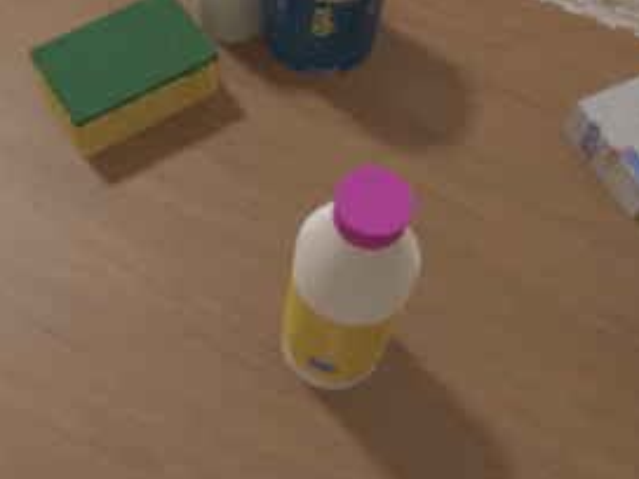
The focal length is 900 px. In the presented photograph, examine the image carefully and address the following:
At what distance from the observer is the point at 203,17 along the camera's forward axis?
0.559m

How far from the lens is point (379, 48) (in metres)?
0.580

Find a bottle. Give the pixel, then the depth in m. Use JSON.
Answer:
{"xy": [351, 280], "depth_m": 0.369}

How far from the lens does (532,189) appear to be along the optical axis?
54.3 centimetres

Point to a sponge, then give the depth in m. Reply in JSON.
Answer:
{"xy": [125, 71], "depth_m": 0.508}

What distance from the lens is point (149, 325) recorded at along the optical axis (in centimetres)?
48.2
